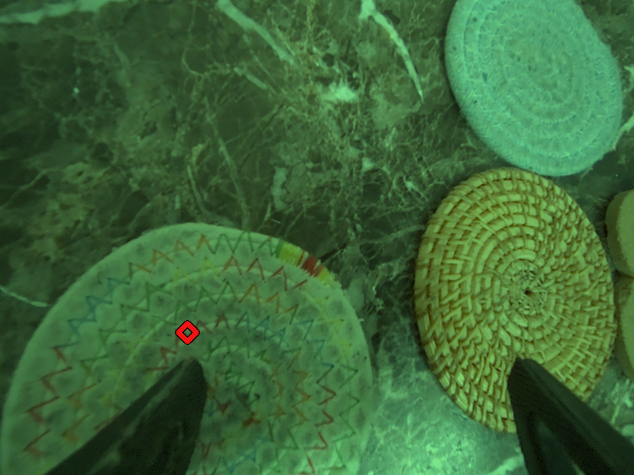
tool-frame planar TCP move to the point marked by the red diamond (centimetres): 5.3 to the left, 0.9 up
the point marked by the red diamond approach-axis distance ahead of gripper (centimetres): 1.0
